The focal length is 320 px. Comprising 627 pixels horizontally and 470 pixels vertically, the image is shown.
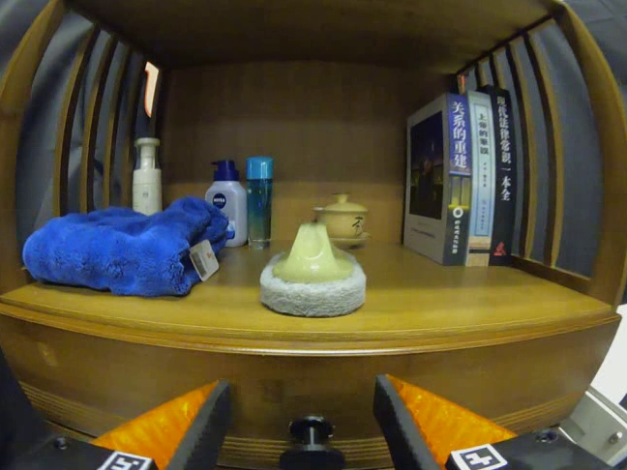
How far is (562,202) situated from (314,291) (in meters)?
0.31

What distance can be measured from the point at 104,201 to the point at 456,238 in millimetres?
455

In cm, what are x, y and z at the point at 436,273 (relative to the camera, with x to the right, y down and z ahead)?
(13.7, 4.6, 32.9)

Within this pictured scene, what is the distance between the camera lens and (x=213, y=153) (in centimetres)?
51.9

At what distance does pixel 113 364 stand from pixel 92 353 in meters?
0.02

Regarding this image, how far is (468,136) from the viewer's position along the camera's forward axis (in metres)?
0.34

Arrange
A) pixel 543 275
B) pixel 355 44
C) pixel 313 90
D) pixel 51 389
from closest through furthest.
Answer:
1. pixel 51 389
2. pixel 543 275
3. pixel 355 44
4. pixel 313 90

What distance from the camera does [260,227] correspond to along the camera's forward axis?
46.4 centimetres

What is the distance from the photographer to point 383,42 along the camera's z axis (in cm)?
40.9

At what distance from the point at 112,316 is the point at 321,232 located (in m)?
0.17

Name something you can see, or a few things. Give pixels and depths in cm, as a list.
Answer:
- wooden countertop (450, 301): 23.7 cm

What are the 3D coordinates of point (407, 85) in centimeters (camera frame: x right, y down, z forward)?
(17.6, -32.2, 51.1)

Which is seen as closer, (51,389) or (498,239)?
(51,389)

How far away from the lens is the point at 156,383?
0.16 m

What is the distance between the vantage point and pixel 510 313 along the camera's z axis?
20.4cm

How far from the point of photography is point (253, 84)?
1.653 feet

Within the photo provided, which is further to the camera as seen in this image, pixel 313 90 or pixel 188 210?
pixel 313 90

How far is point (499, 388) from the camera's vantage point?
0.575 ft
